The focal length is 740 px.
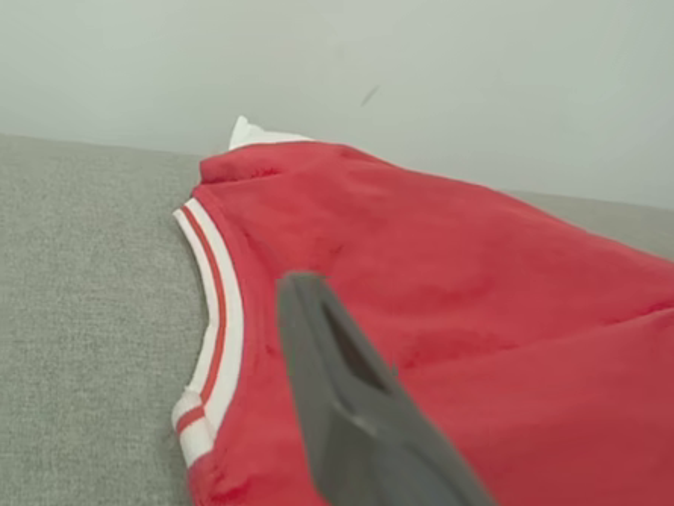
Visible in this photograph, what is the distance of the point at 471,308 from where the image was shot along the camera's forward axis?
340 mm

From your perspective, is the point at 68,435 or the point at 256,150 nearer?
the point at 68,435

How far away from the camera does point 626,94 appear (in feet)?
2.416

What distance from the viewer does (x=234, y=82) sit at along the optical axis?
2.001ft

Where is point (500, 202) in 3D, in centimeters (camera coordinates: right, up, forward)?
(7.4, 2.4, 38.8)

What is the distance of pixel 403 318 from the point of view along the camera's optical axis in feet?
1.037

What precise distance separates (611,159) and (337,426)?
73.2 centimetres

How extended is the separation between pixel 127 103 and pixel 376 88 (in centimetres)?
21.0

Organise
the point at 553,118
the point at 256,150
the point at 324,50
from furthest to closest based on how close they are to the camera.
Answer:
1. the point at 553,118
2. the point at 324,50
3. the point at 256,150

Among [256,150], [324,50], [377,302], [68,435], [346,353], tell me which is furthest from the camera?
[324,50]

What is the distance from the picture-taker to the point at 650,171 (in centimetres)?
79.0

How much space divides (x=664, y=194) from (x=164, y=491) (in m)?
0.698

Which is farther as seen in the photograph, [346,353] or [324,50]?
[324,50]

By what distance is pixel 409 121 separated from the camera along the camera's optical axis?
68.1 cm

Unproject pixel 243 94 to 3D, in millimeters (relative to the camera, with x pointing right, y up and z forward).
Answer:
(-78, 133, 618)

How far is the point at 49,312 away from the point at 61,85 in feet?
1.174

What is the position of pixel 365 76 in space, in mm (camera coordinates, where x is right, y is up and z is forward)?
(20, 147, 646)

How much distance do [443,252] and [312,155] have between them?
0.074 metres

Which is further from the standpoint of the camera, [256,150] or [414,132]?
[414,132]

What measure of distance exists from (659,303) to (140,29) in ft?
1.295

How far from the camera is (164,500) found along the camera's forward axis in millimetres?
210

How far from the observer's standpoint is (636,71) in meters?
0.729

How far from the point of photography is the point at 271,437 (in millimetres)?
238
